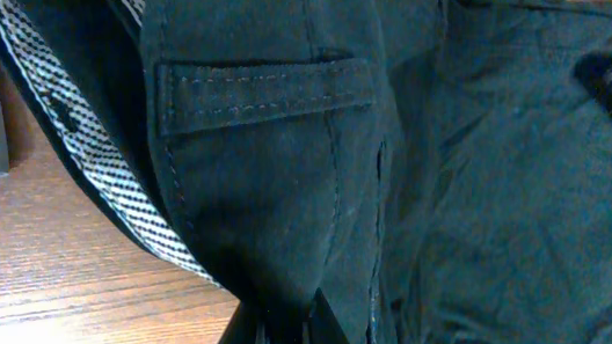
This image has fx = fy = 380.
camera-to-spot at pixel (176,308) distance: 25.2 cm
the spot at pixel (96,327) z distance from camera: 24.0 cm
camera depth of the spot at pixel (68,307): 23.5 cm
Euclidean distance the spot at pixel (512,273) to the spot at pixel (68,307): 31.2 cm
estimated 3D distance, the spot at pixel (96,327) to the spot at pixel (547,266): 32.6 cm
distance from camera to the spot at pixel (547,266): 28.9 cm
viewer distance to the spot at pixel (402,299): 26.8 cm
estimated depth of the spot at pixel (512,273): 28.5 cm
